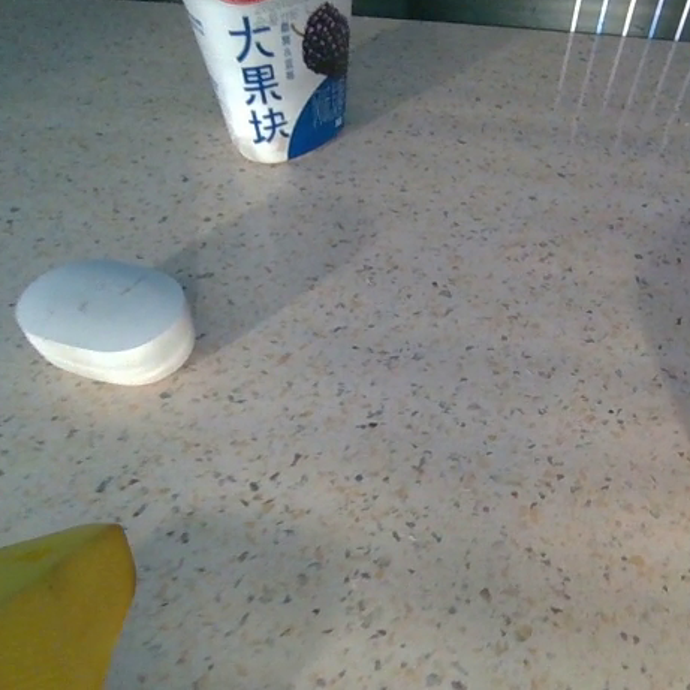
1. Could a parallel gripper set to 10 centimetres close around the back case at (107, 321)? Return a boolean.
True
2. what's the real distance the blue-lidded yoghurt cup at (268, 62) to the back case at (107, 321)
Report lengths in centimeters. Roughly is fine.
14 centimetres.
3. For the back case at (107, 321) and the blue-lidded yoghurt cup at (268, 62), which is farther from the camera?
The blue-lidded yoghurt cup.
